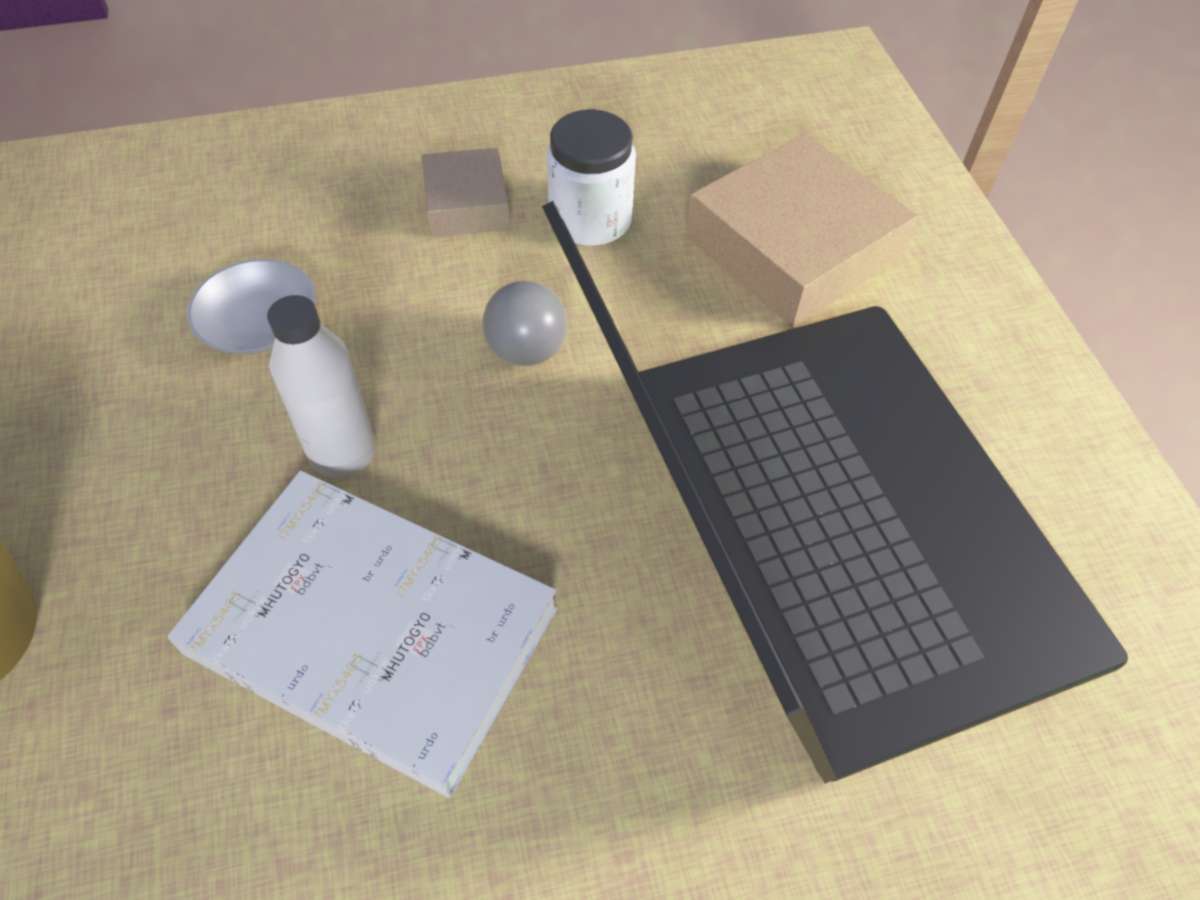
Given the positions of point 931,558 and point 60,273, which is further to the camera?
point 60,273

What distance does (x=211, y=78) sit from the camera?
2.359m

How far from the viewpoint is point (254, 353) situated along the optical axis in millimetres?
753

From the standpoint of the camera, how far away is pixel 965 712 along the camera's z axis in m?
0.606

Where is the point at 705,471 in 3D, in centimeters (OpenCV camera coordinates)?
(7.7, 1.6, 70.3)

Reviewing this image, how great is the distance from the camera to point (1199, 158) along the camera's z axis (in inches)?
89.07

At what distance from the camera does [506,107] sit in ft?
3.121

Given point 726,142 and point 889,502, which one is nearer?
point 889,502

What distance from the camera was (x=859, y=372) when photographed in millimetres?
757

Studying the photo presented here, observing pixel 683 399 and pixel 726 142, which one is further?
pixel 726 142

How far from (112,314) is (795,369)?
56.1 cm

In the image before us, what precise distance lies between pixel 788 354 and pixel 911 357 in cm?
9.9

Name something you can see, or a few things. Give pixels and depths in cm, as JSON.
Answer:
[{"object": "bowl", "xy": [244, 304], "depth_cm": 79.5}, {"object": "box", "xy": [465, 192], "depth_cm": 83.7}]

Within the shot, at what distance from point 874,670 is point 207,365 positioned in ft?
1.815

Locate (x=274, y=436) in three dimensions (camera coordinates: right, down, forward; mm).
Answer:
(-247, -10, 727)

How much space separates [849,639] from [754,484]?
130mm

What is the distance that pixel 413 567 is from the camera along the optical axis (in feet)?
2.087

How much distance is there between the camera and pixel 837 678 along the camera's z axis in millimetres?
616
